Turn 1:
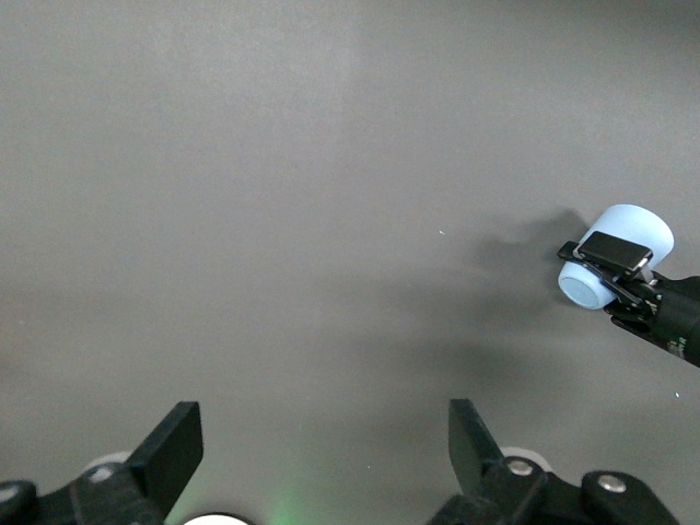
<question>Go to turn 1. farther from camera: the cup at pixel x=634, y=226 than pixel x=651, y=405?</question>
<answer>No</answer>
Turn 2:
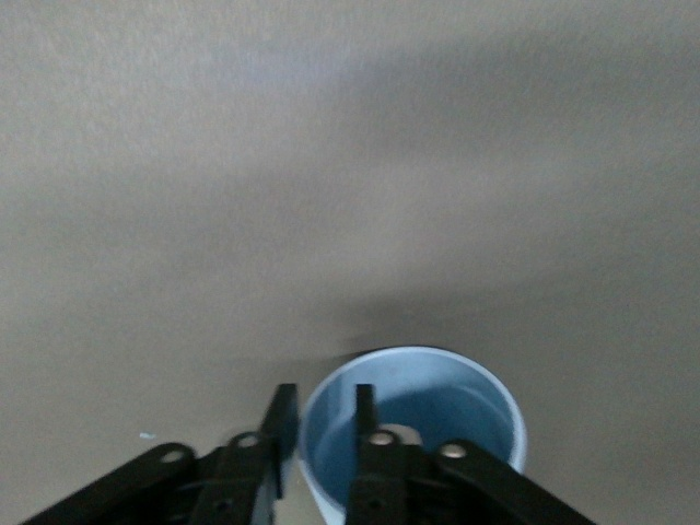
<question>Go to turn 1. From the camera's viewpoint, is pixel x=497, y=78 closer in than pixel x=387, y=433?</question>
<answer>Yes</answer>
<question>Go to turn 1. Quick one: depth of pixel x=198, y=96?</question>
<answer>48.2 cm</answer>
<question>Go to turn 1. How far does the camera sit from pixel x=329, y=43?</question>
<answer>47.0 cm</answer>
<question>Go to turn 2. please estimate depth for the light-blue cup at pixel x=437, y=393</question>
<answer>17.6 cm</answer>
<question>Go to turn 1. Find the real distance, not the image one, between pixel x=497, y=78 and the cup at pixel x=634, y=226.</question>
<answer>22.1 cm</answer>
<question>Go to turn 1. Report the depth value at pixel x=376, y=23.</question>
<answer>46.6 cm</answer>
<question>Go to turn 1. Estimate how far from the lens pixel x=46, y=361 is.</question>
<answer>56.0 cm</answer>
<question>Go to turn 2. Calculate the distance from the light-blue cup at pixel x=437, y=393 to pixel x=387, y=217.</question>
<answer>7.6 cm</answer>
